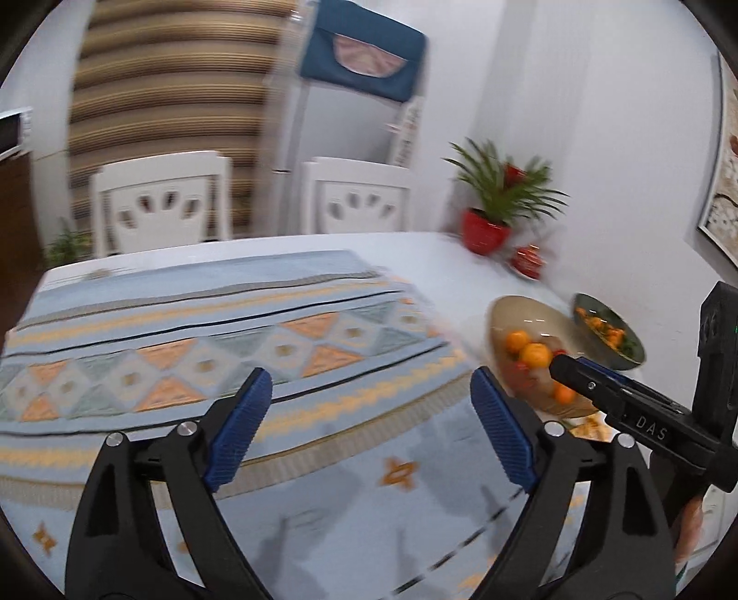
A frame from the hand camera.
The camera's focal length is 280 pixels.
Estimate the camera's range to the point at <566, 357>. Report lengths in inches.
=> 6
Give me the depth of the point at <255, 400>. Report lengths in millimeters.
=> 96
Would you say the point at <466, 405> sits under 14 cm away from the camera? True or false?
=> false
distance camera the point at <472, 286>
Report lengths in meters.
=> 0.63
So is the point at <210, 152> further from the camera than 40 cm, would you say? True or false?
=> true
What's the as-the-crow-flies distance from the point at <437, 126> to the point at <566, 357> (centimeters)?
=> 89
